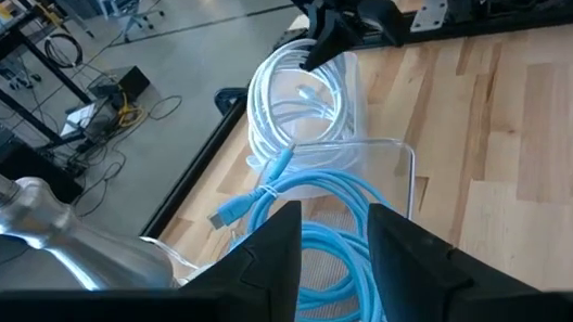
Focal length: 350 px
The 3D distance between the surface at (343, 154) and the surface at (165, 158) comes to 223.0 cm.
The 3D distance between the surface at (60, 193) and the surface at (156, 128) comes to 81.2 cm.
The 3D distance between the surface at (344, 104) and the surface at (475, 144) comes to 16.3 cm.
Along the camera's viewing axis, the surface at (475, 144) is 39.9 cm out.
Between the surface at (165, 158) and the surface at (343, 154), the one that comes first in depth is the surface at (343, 154).
